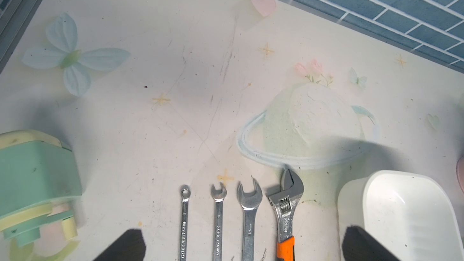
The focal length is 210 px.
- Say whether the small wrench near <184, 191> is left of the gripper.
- Yep
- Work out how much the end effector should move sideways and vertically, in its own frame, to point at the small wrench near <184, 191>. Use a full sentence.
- To line the gripper up with the small wrench near <184, 191> in its own frame, it should move 7.5 cm left and 12.7 cm down.
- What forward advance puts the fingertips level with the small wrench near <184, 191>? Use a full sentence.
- Projected onto the approach axis, the distance from the fingertips to the small wrench near <184, 191> comes to 13.9 cm.
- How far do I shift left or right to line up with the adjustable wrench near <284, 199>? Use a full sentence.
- Lining my fingers up with the adjustable wrench near <284, 199> takes a sideways move of 5.8 cm right.
